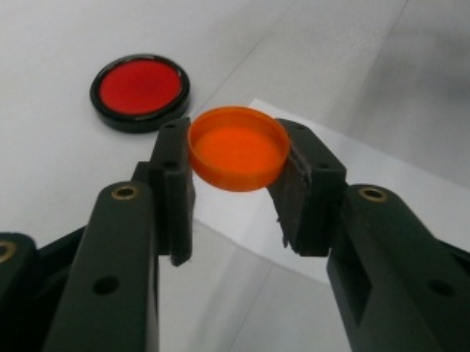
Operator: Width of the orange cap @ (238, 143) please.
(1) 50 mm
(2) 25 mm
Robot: (2)
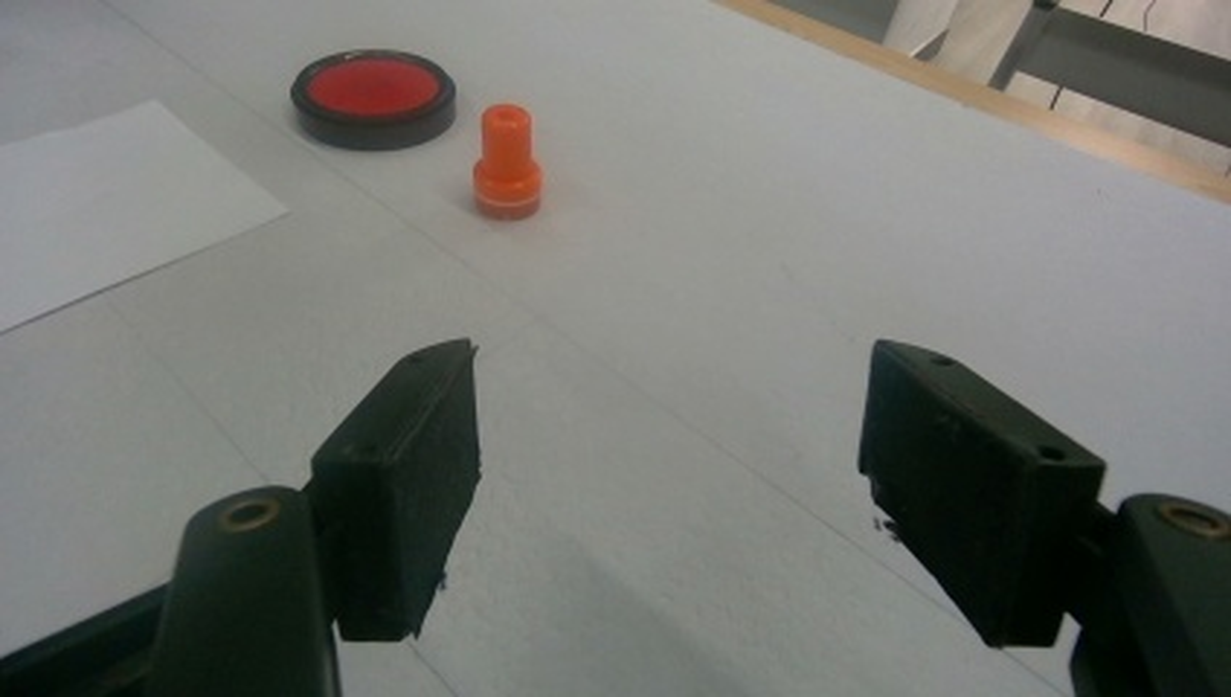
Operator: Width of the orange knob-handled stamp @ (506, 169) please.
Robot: 21 mm
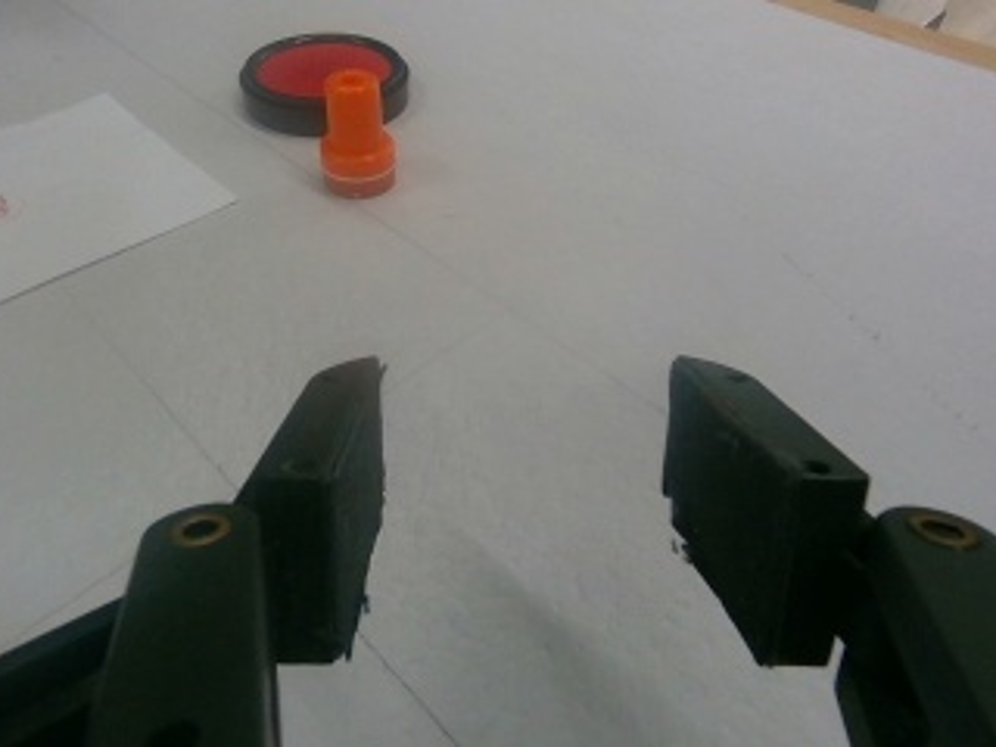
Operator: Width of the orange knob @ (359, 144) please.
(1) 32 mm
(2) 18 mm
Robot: (2)
